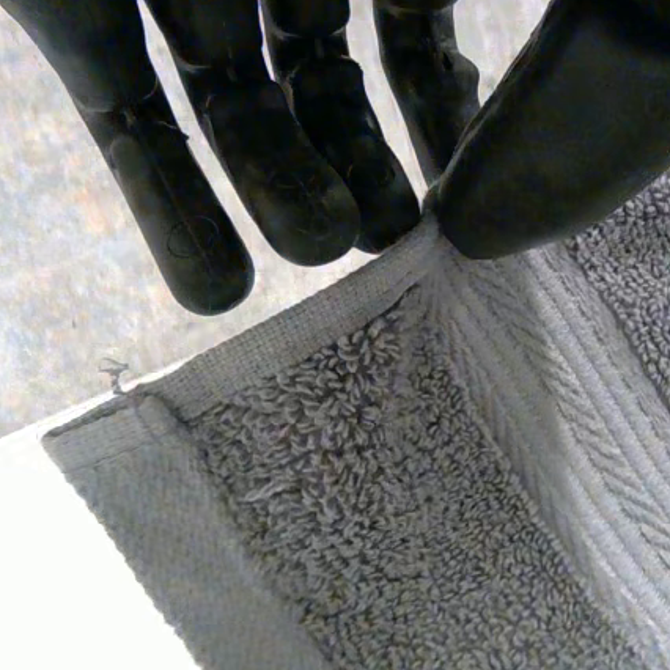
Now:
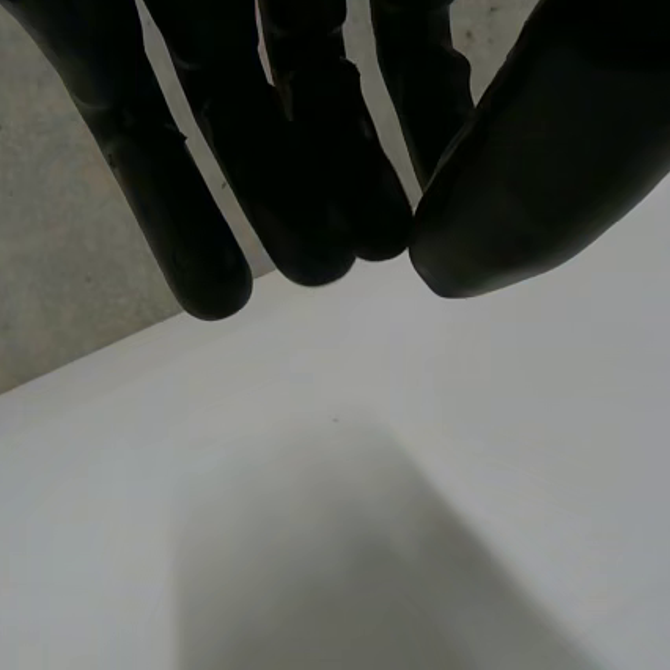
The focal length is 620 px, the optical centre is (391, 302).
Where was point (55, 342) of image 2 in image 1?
[32, 394]
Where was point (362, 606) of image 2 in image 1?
out of view
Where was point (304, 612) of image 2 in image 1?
out of view
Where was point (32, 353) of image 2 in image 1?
[4, 406]
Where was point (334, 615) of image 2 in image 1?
out of view
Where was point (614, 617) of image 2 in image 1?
out of view
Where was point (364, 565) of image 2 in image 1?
out of view
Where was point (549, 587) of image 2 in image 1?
out of view
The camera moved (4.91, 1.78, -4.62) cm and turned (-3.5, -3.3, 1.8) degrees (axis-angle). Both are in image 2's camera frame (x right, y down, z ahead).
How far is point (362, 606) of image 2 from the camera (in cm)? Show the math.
In image 1: out of view, so can't triangulate
Depth by eye: about 19.4 cm
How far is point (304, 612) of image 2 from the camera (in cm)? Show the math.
In image 1: out of view, so can't triangulate
Depth by eye: about 20.1 cm
